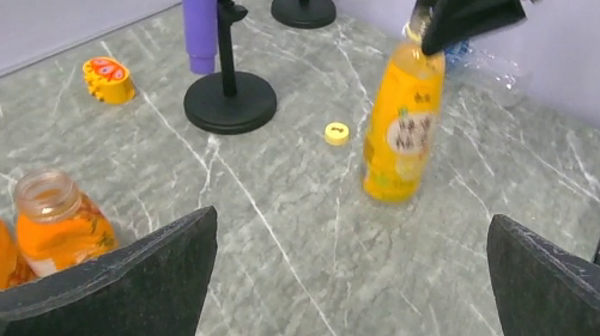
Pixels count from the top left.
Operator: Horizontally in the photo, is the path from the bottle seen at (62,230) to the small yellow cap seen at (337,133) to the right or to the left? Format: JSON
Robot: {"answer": "right"}
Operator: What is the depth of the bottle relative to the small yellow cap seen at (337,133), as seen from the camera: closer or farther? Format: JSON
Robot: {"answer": "closer"}
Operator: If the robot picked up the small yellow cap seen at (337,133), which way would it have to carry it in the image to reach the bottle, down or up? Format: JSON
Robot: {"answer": "down"}
